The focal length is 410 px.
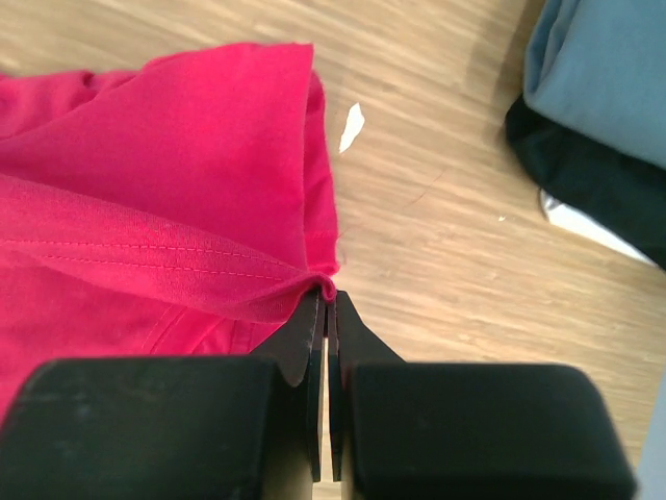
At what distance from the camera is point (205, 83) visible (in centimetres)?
19.8

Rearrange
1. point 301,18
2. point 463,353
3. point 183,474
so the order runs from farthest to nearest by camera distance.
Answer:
1. point 463,353
2. point 301,18
3. point 183,474

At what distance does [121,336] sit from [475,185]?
225 millimetres

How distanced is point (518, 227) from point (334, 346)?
0.734 ft

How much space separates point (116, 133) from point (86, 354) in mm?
112

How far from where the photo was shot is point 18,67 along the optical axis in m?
0.192

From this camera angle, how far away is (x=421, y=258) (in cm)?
25.6

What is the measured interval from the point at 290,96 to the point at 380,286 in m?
0.121

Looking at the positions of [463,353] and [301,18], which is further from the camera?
[463,353]

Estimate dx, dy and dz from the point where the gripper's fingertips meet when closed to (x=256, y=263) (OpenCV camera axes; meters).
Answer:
(-0.027, -0.013, 0.006)

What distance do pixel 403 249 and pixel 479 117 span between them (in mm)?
98

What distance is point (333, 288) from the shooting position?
13.8cm

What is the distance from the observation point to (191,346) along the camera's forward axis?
0.214 m

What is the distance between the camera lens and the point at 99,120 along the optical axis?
189 mm

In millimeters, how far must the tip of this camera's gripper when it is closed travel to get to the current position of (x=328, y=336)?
51

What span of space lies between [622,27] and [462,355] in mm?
202

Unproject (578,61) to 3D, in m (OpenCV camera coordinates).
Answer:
(0.119, -0.092, 0.197)

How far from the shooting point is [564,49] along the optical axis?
0.648 feet

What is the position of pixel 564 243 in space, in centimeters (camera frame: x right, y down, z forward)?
(16.2, -0.4, 28.5)

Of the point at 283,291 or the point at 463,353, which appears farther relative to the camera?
the point at 463,353

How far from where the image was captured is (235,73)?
0.200 m

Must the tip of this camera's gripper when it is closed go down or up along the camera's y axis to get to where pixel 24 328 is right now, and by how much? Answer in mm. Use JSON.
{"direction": "down", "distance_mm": 21}

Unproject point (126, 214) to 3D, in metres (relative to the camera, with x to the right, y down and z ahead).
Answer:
(-0.082, -0.014, 0.159)

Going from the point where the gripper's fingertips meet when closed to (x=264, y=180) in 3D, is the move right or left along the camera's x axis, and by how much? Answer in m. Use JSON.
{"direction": "left", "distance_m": 0.033}

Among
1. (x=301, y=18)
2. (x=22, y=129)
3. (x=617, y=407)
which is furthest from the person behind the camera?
(x=617, y=407)

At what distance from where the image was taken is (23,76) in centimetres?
19.3

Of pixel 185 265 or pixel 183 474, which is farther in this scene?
pixel 185 265
